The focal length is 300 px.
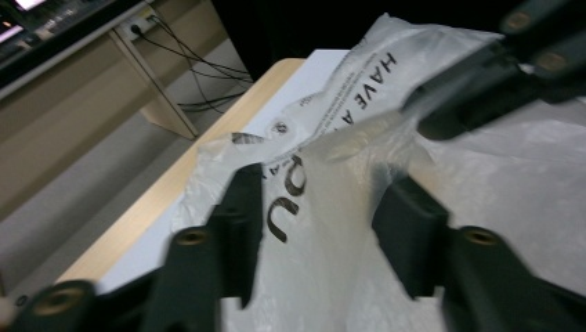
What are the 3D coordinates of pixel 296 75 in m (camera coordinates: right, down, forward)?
(0.006, -0.154, 0.506)

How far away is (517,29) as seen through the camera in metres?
0.106

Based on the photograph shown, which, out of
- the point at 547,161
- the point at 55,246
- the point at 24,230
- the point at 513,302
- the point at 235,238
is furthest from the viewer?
the point at 24,230

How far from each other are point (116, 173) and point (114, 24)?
92.2 cm

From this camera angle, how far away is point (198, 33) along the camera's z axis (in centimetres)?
157.4

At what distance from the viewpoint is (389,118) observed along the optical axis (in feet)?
0.343

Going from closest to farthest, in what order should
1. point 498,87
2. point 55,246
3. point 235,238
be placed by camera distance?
point 235,238 < point 498,87 < point 55,246

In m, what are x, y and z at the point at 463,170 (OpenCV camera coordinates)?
(0.158, 0.004, 0.275)

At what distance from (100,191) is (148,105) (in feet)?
1.919

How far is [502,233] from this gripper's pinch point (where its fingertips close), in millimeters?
200

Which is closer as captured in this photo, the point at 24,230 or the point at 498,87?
the point at 498,87

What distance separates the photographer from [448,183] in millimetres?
274

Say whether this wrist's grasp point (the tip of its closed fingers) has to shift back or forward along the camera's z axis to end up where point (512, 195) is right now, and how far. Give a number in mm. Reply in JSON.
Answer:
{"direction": "forward", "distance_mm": 135}

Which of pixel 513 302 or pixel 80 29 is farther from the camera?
pixel 80 29

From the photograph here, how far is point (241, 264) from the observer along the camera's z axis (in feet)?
0.249

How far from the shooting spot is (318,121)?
1.125 ft

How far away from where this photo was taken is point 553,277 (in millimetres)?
204

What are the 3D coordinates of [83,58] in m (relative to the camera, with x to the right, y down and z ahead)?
(-0.891, -0.458, 1.267)

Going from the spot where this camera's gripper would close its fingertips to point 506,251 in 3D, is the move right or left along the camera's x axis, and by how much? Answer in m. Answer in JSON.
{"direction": "right", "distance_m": 0.035}

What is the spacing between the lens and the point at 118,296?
0.203 ft

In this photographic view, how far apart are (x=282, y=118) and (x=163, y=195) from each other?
0.219m

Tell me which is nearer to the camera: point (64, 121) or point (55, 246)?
point (64, 121)

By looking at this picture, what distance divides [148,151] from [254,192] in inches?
79.54

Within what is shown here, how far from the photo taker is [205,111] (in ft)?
6.347

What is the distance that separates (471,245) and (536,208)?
0.762 ft

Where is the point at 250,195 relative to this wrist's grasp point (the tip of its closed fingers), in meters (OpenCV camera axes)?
(-0.022, 0.001, -0.025)

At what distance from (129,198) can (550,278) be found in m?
1.790
